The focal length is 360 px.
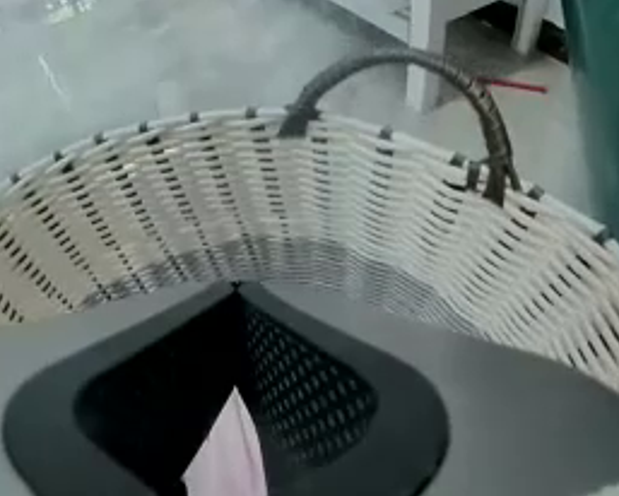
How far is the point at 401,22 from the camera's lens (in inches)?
25.18

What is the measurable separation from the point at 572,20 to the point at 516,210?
0.246m

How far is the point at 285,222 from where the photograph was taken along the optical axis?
302 millimetres

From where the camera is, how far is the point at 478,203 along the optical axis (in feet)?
0.657

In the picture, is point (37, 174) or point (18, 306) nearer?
point (37, 174)

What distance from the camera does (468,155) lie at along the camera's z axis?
2.296ft

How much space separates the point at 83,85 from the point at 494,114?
1263 millimetres

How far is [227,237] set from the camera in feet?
1.044

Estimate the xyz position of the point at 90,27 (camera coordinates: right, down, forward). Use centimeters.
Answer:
(-101.3, -95.3, 125.3)

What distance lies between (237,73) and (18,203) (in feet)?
2.761

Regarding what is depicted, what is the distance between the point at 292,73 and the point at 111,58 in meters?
0.724

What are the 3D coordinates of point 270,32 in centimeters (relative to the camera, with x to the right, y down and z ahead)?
(-11.0, -68.6, 102.6)

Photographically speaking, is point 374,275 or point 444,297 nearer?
point 444,297

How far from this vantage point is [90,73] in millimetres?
1014

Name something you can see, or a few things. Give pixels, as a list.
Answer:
- pink cloth [222,468]

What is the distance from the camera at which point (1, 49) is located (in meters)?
1.280

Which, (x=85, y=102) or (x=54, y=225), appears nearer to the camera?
(x=54, y=225)

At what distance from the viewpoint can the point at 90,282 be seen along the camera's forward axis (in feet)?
1.005
